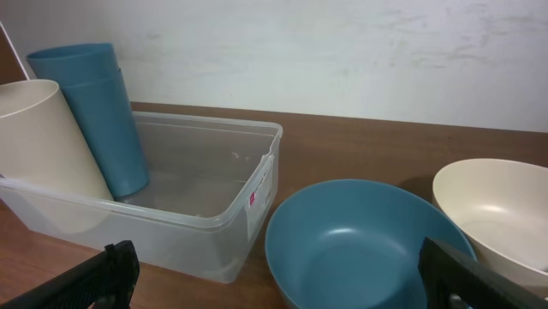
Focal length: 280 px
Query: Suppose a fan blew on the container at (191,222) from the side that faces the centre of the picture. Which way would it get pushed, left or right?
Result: Left
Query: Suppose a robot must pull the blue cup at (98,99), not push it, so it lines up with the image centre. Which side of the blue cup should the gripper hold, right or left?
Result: Right
